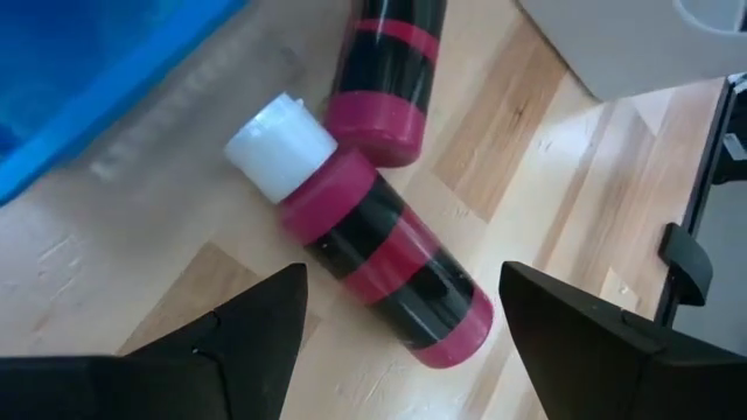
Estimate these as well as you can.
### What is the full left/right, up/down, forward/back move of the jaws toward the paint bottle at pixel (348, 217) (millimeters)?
left: 18, up: 18, forward: 2

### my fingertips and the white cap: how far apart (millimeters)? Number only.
52

